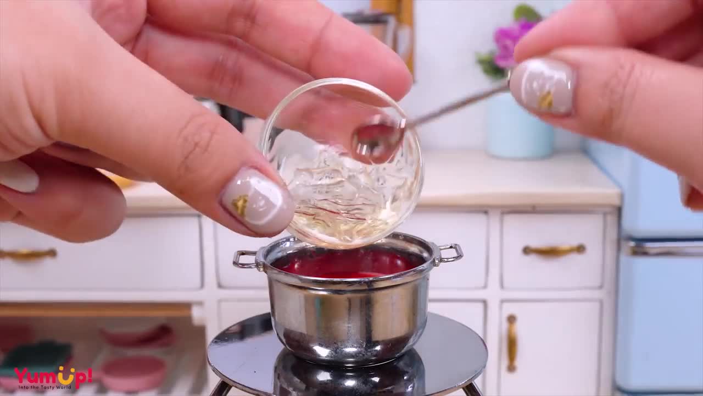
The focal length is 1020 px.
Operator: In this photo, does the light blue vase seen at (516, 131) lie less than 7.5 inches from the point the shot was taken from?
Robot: no
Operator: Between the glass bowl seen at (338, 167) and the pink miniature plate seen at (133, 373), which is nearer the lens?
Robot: the glass bowl
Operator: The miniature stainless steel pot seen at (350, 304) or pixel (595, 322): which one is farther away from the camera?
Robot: pixel (595, 322)
